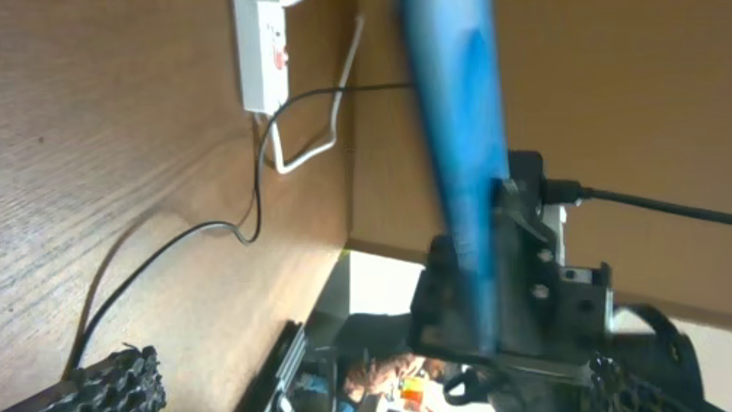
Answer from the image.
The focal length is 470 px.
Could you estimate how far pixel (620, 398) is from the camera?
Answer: 8.9 centimetres
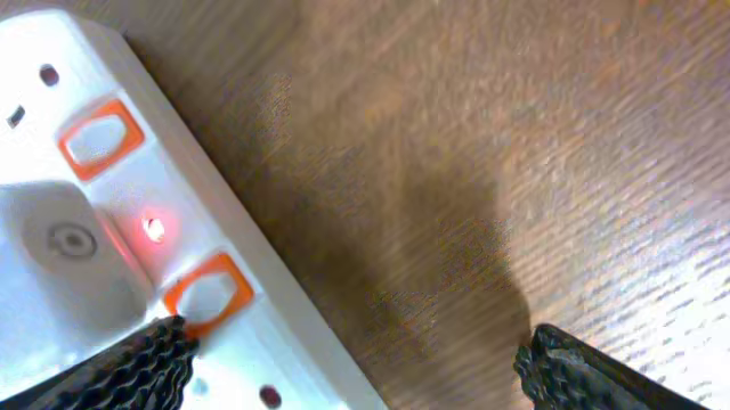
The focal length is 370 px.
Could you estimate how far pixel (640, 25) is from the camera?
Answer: 9.0 centimetres
